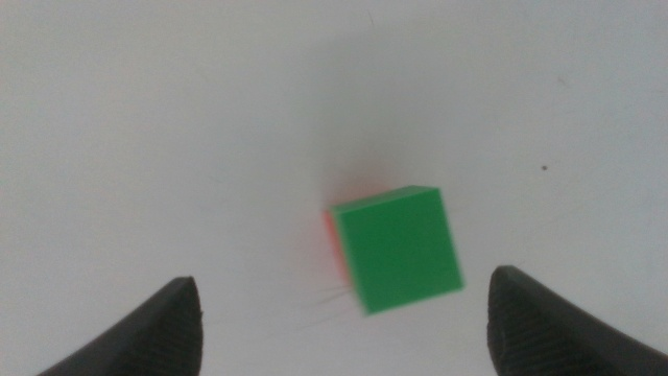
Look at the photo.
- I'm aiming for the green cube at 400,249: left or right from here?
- Right.
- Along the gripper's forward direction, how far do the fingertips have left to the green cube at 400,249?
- 8.3 centimeters.
